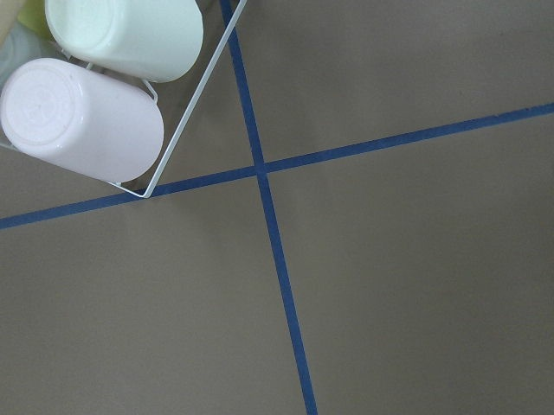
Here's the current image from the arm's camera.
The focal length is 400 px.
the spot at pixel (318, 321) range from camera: 38.2 centimetres
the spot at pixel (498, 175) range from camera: 38.7 centimetres
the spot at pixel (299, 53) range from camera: 39.0 centimetres
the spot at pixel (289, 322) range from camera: 38.2 centimetres
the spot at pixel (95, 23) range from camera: 23.4 centimetres
